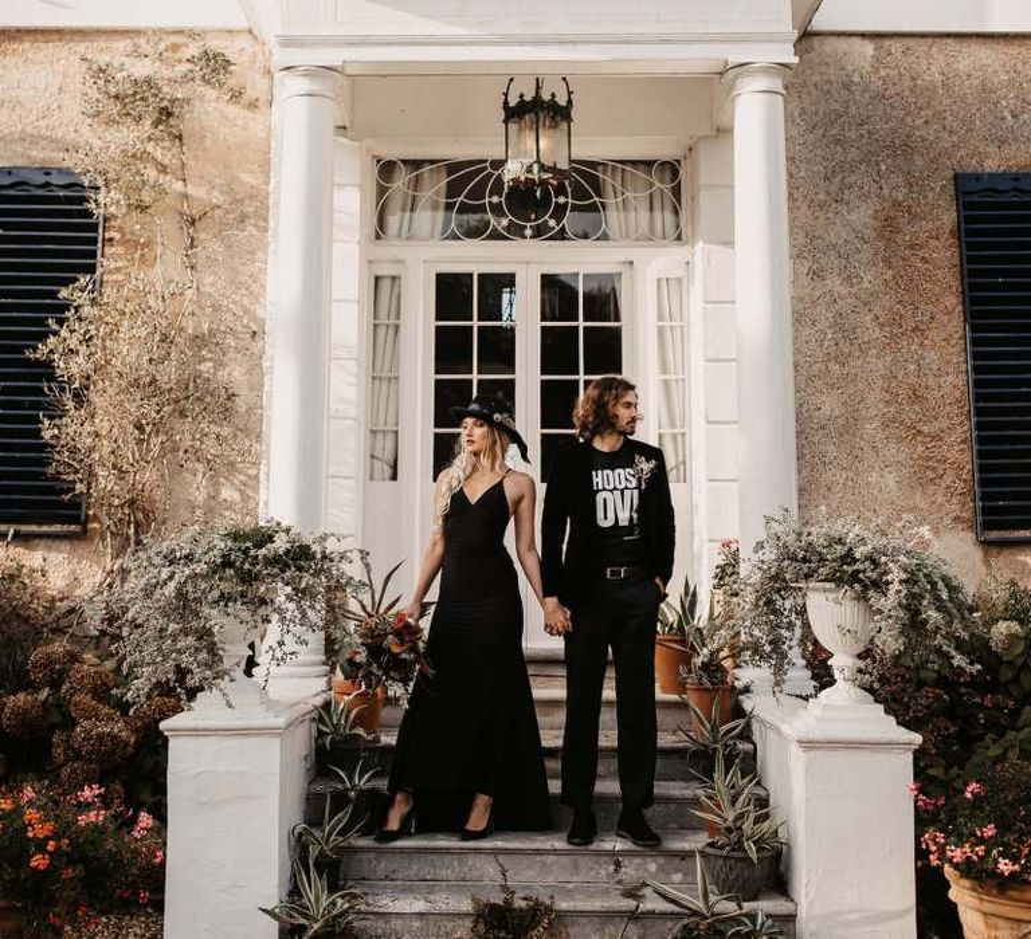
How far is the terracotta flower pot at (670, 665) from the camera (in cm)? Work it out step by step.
Opposite edges: (674, 636), (667, 694)
Physical size ≈ 30.5 cm
Apparent size = sqrt((674 - 667)^2 + (694 - 636)^2) = 58 px
Focal length ≈ 1070 px
Distance from the camera = focal length * physical size / apparent size = 1070 * 30.5 / 58 = 562.7 cm
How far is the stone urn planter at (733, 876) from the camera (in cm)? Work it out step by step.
Opposite edges: (699, 856), (776, 856)
Physical size ≈ 28.6 cm
Apparent size = 776 - 699 = 77 px
Distance from the camera = focal length * physical size / apparent size = 1070 * 28.6 / 77 = 397.4 cm
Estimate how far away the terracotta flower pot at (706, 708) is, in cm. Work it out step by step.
Opposite edges: (686, 702), (733, 702)
Physical size ≈ 22.0 cm
Apparent size = 733 - 686 = 47 px
Distance from the camera = focal length * physical size / apparent size = 1070 * 22.0 / 47 = 500.9 cm
